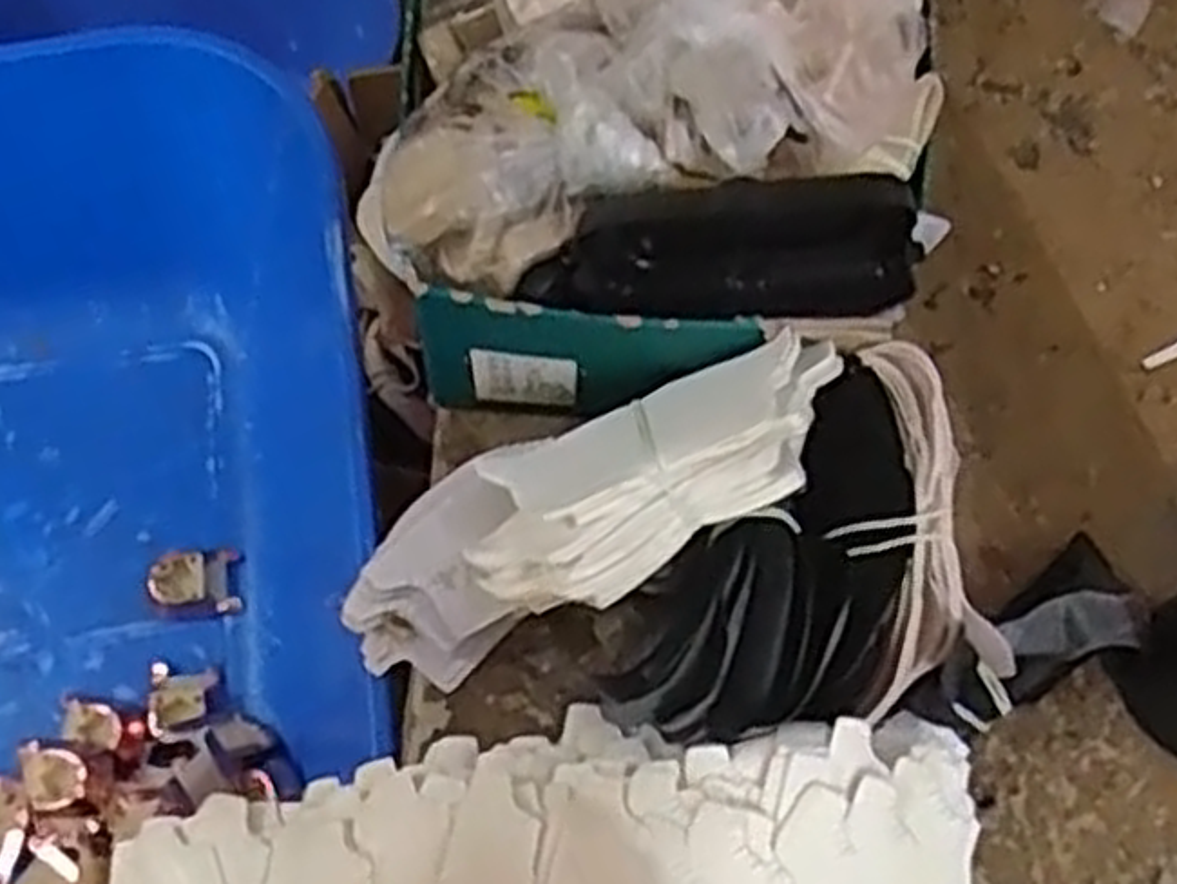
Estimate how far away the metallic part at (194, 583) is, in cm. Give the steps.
Edges: (147, 595), (240, 596)
True size ≈ 5.5 cm
Size in the image = √((240 − 147)² + (596 − 595)²) = 93 px
Focal length ≈ 1310 px
Depth = focal length × true size / size in the image = 1310 × 5.5 / 93 = 77.5 cm
